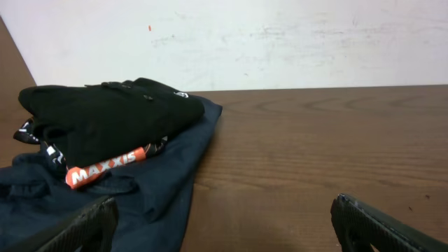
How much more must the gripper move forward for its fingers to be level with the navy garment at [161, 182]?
12.2 centimeters
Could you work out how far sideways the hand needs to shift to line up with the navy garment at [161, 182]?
left: 6.8 centimeters
